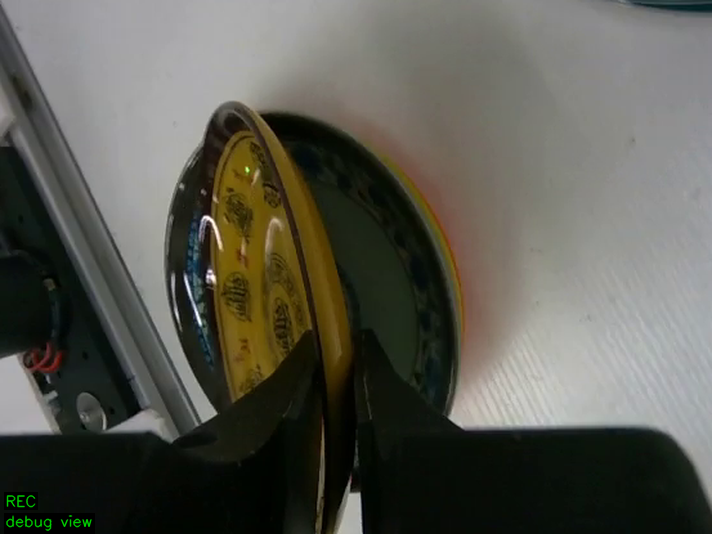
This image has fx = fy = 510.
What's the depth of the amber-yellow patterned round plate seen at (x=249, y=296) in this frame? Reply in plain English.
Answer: That's 0.192 meters.
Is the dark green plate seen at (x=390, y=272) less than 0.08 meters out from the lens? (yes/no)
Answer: no
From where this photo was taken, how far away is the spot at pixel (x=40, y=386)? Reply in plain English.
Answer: I'd estimate 0.370 meters.
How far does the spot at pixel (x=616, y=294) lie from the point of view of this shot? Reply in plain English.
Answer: The spot at pixel (x=616, y=294) sits about 0.170 meters away.
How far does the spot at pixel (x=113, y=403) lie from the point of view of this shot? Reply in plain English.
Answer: Roughly 0.322 meters from the viewpoint.
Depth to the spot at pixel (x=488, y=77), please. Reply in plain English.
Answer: Approximately 0.177 meters.
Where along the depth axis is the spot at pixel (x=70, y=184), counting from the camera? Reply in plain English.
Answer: Around 0.313 meters.
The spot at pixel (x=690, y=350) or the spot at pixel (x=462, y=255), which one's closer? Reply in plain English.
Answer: The spot at pixel (x=690, y=350) is in front.
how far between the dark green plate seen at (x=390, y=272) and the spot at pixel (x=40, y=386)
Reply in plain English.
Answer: My estimate is 0.320 meters.
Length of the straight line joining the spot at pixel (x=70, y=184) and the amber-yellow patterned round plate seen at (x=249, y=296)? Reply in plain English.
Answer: I get 0.192 meters.
